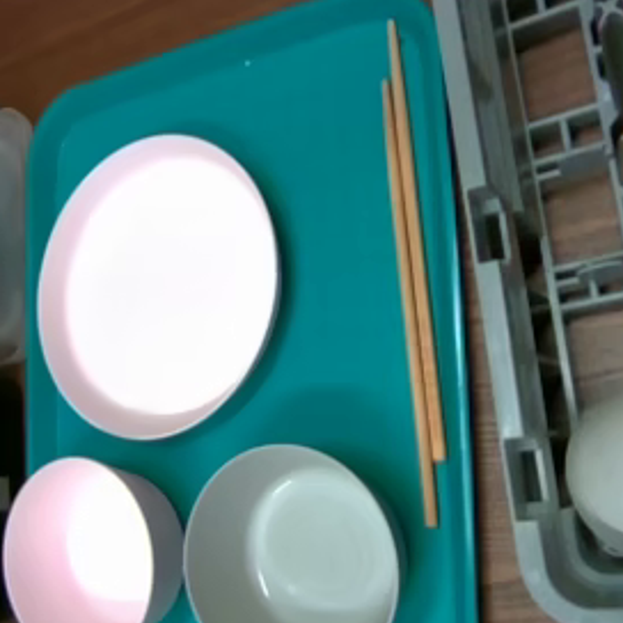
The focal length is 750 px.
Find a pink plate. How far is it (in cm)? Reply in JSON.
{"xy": [159, 275], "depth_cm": 46.8}
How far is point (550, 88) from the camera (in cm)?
36.6
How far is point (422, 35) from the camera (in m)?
0.390
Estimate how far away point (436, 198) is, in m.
0.383
